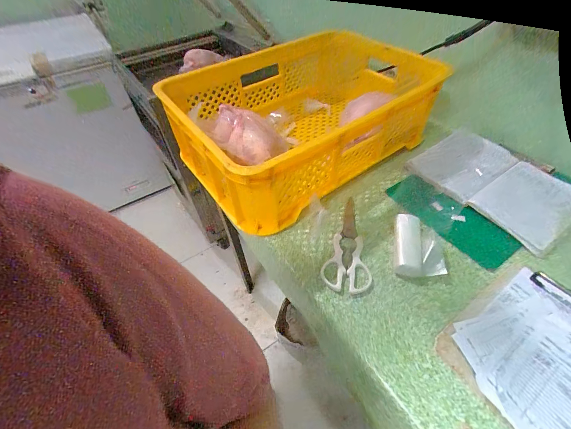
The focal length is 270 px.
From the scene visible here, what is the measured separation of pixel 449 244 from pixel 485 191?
15.1cm

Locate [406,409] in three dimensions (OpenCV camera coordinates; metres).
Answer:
(0.145, 0.233, 0.328)

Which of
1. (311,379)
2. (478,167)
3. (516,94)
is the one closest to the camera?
(478,167)

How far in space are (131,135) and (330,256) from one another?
1.068 meters

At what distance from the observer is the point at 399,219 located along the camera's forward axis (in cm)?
49.5

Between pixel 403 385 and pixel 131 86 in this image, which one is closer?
pixel 403 385

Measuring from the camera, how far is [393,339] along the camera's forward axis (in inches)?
14.92

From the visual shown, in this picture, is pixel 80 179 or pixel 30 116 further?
pixel 80 179

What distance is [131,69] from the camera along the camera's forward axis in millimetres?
783

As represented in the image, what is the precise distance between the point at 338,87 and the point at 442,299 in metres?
0.688

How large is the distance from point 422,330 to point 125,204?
4.504ft

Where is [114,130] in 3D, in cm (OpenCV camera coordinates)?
(-71.2, -34.9, 114.1)

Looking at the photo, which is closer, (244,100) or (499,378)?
(499,378)

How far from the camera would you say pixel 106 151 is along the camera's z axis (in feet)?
3.944

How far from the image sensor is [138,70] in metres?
0.779

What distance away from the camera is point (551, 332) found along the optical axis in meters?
0.361

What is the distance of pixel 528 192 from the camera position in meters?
0.519

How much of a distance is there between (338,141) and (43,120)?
1.274 metres

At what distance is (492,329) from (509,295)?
7.2 centimetres

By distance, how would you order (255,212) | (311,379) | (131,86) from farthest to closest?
(311,379) → (131,86) → (255,212)

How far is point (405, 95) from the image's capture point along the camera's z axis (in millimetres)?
483

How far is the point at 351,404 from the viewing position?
0.982 metres

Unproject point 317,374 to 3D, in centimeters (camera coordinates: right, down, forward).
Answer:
(12.4, 61.4, 105.2)
